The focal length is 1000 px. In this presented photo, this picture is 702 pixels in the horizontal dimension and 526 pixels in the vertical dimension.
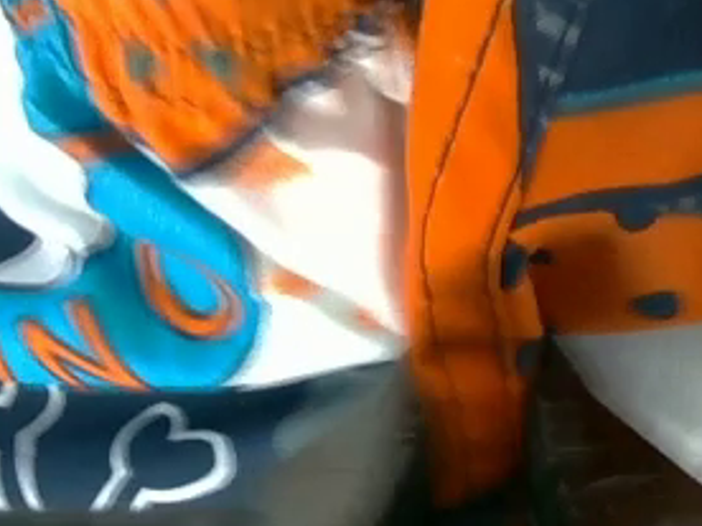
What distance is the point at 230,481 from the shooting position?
158 millimetres

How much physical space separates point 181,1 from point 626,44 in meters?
0.056

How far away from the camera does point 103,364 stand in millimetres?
171

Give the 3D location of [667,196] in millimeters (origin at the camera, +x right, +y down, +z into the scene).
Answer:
(42, -9, 126)

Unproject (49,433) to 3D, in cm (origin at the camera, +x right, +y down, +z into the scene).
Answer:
(-5.1, 2.9, 17.6)

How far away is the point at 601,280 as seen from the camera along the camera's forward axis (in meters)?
0.133

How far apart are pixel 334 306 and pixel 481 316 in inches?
1.16

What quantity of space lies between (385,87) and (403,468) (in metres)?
0.057

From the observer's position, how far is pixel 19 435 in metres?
0.178

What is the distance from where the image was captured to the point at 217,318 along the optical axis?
15.9cm

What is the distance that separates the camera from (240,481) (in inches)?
6.18

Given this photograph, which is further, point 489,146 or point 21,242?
point 21,242

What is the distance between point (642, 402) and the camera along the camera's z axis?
16.1cm

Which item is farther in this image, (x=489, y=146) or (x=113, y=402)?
(x=113, y=402)

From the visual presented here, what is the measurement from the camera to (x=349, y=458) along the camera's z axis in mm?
95

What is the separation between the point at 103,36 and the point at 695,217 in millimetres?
81

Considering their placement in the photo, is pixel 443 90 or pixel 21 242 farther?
pixel 21 242

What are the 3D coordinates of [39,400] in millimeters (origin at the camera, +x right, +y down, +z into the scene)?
(-53, 24, 178)

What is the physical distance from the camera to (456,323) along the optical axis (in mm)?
124

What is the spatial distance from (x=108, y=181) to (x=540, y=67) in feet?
0.247
